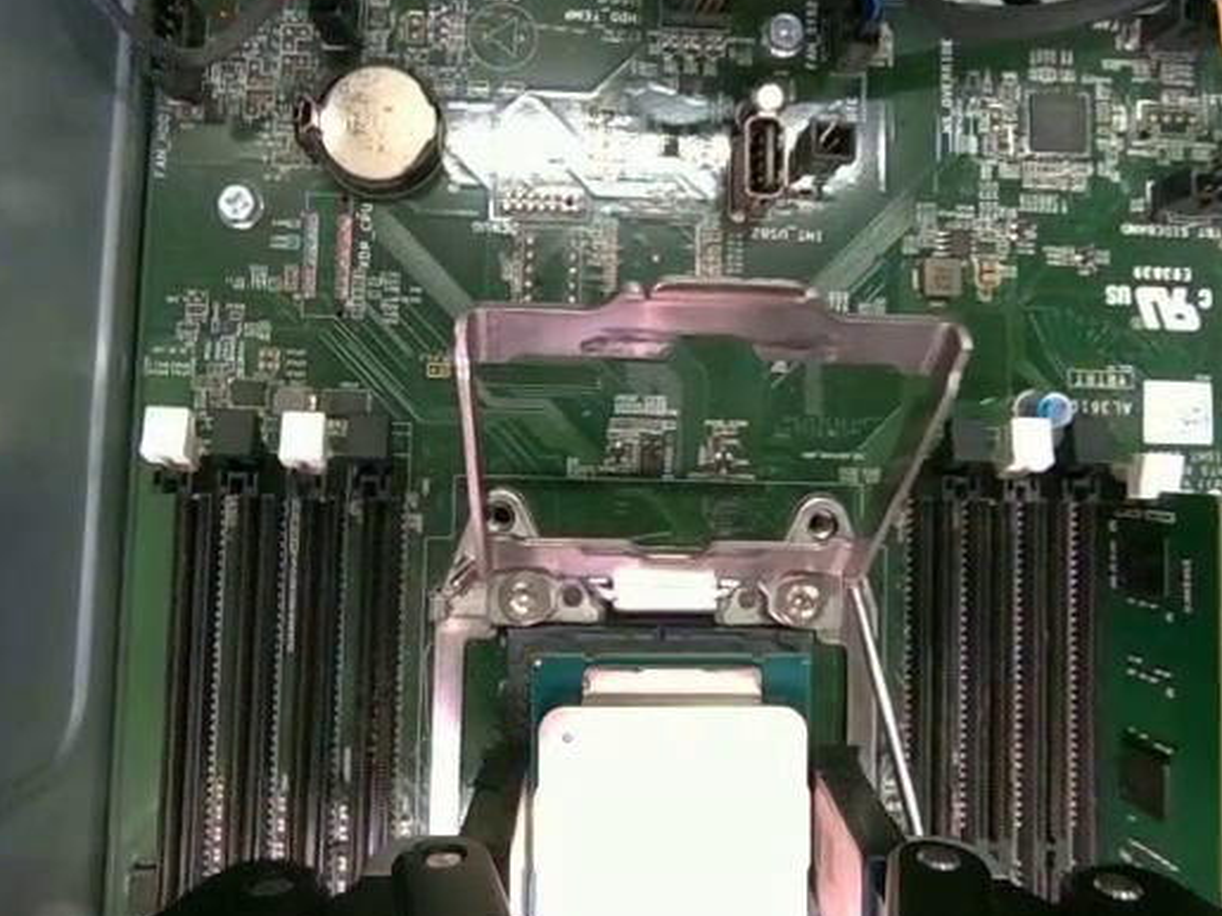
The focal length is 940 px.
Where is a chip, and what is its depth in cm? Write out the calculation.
Position in the image: (1054, 112)
Opposite edges: (1028, 123), (1090, 123)
Span in pixels = 1090 - 1028 = 62 px
Actual span: about 1.2 cm
Depth = focal length * actual span / span in pixels = 940 * 1.2 / 62 = 18.2 cm
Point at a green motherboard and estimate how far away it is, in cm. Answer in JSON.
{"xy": [1137, 682], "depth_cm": 15.2}
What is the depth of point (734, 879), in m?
0.148
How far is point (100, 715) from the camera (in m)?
0.153
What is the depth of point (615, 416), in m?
0.165
